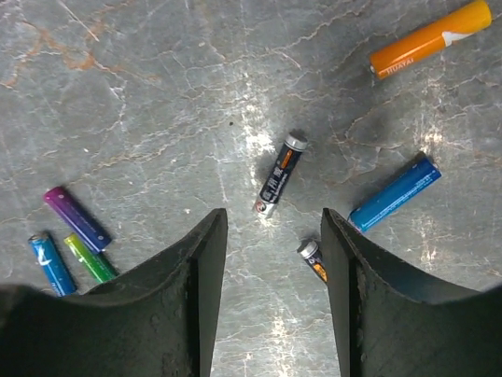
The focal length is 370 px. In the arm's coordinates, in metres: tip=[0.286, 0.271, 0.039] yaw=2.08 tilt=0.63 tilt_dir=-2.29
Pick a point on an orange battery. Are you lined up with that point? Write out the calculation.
Orange battery: pixel (471, 19)
Going straight down, the gripper lands at: (284, 198)
Error right in the image ≈ 0.068 m
Error up in the image ≈ 0.075 m
Image right, in the arm's axes = (cos(yaw), sin(yaw)) = (cos(2.08), sin(2.08)) = (-0.487, 0.873)
Image up, in the arm's axes = (-sin(yaw), cos(yaw)) = (-0.873, -0.487)
Move = error right × image right + error up × image up = 0.068 × (-0.487, 0.873) + 0.075 × (-0.873, -0.487) = (-0.099, 0.023) m
Target = tip + move = (0.286, 0.271) + (-0.099, 0.023) = (0.187, 0.294) m
Distance to move = √((-0.099)² + 0.023²) = 0.102 m
Lined up (within 0.02 m)? 0.102 ≥ 0.02, so no
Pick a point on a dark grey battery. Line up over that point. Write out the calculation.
Dark grey battery: pixel (310, 252)
Going straight down, the gripper lands at: (284, 198)
Error right in the image ≈ 0.013 m
Error up in the image ≈ -0.026 m
Image right, in the arm's axes = (cos(yaw), sin(yaw)) = (cos(2.08), sin(2.08)) = (-0.487, 0.873)
Image up, in the arm's axes = (-sin(yaw), cos(yaw)) = (-0.873, -0.487)
Move = error right × image right + error up × image up = 0.013 × (-0.487, 0.873) + (-0.026) × (-0.873, -0.487) = (0.016, 0.024) m
Target = tip + move = (0.286, 0.271) + (0.016, 0.024) = (0.302, 0.295) m
Distance to move = √(0.016² + 0.024²) = 0.029 m
Lined up to begin with (within 0.02 m)? 0.029 ≥ 0.02, so no
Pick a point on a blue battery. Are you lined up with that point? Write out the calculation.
Blue battery: pixel (424, 173)
Going straight down, the gripper lands at: (284, 198)
Error right in the image ≈ 0.059 m
Error up in the image ≈ 0.017 m
Image right, in the arm's axes = (cos(yaw), sin(yaw)) = (cos(2.08), sin(2.08)) = (-0.487, 0.873)
Image up, in the arm's axes = (-sin(yaw), cos(yaw)) = (-0.873, -0.487)
Move = error right × image right + error up × image up = 0.059 × (-0.487, 0.873) + 0.017 × (-0.873, -0.487) = (-0.044, 0.043) m
Target = tip + move = (0.286, 0.271) + (-0.044, 0.043) = (0.242, 0.314) m
Distance to move = √((-0.044)² + 0.043²) = 0.062 m
Lined up (within 0.02 m)? 0.062 ≥ 0.02, so no
